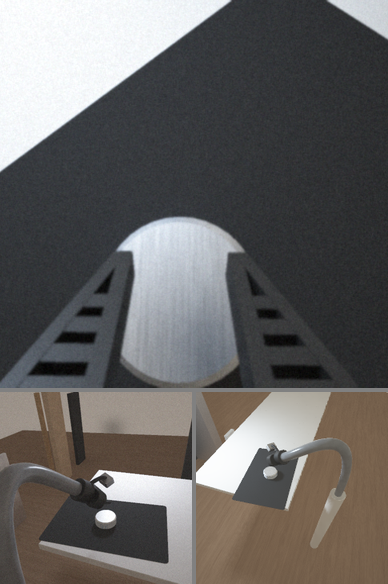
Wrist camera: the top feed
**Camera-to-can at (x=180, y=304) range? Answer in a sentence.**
From the viewpoint of this photo, the can at (x=180, y=304) is 15.2 cm away.

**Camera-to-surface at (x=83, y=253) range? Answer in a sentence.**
From the viewpoint of this photo, the surface at (x=83, y=253) is 20.0 cm away.

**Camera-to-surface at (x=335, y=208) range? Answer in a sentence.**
From the viewpoint of this photo, the surface at (x=335, y=208) is 19.7 cm away.

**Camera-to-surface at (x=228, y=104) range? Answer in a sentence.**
From the viewpoint of this photo, the surface at (x=228, y=104) is 22.8 cm away.

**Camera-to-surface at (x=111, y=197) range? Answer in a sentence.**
From the viewpoint of this photo, the surface at (x=111, y=197) is 21.1 cm away.

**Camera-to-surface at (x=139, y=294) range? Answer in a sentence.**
From the viewpoint of this photo, the surface at (x=139, y=294) is 15.5 cm away.

